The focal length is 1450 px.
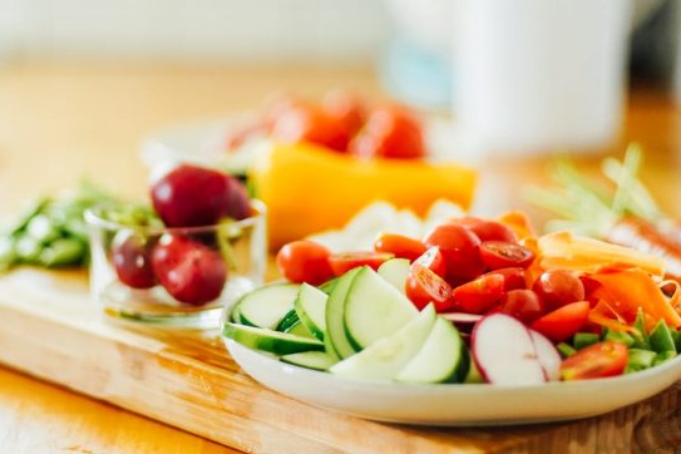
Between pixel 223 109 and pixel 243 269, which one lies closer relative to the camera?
pixel 243 269

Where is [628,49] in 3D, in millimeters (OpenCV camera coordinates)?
(471, -290, 2392)

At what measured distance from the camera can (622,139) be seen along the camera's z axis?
1.92 meters

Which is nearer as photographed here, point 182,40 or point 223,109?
point 223,109

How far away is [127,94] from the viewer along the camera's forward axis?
85.5 inches

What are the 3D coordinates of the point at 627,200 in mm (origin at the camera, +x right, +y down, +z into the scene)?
(280, -27, 1437)

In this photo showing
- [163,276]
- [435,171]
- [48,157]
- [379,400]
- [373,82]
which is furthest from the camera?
[373,82]

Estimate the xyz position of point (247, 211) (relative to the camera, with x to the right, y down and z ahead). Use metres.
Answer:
(-0.07, -0.01, 1.09)

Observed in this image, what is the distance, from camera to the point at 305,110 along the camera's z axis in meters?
1.47

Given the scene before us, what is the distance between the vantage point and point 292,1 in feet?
8.11

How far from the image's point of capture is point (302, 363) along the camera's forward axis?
2.85ft

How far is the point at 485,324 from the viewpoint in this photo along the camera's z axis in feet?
2.77

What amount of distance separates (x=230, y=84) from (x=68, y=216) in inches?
42.1

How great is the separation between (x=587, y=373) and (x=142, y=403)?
1.05ft

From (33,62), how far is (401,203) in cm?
126

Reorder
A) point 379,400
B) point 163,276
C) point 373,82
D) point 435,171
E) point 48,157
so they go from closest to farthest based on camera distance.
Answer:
point 379,400 → point 163,276 → point 435,171 → point 48,157 → point 373,82

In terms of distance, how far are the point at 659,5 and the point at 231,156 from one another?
1044 mm

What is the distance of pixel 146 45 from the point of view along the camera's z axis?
2462 millimetres

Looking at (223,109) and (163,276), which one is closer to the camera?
(163,276)

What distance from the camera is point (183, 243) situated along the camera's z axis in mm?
1020

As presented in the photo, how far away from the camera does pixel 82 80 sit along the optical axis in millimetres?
2285

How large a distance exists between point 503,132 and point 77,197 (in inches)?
29.1
